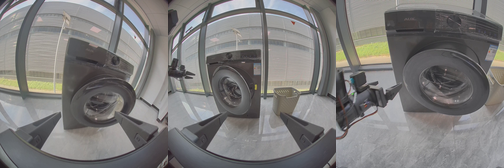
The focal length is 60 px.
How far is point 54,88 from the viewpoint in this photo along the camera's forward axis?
991mm

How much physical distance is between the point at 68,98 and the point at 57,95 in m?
0.738

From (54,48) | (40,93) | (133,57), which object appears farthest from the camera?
(133,57)

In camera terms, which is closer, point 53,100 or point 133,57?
point 53,100

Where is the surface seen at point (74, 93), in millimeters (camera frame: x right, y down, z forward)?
(-63, 63, 380)

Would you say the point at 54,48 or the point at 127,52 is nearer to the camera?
the point at 54,48

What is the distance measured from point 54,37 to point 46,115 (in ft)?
3.664

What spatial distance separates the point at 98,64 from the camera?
326mm

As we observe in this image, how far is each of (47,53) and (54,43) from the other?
185 millimetres

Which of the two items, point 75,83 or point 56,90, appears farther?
point 56,90

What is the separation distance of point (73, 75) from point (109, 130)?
823 millimetres

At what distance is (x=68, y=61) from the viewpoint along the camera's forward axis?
28.3 centimetres

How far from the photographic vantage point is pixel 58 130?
49.2 centimetres

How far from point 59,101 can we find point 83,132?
0.636 m

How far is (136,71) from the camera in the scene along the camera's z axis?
145.7 cm

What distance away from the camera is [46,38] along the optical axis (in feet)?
2.030

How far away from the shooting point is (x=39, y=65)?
759 millimetres

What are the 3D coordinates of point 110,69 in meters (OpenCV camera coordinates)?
(0.181, -0.100, 0.367)

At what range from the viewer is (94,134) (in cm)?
52.5

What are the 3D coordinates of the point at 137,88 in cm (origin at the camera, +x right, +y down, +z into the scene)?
(195.3, 18.3, 156.9)

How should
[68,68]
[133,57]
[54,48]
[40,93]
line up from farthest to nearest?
[133,57]
[40,93]
[54,48]
[68,68]

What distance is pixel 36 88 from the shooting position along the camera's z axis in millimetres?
895

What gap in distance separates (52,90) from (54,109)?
0.388 m
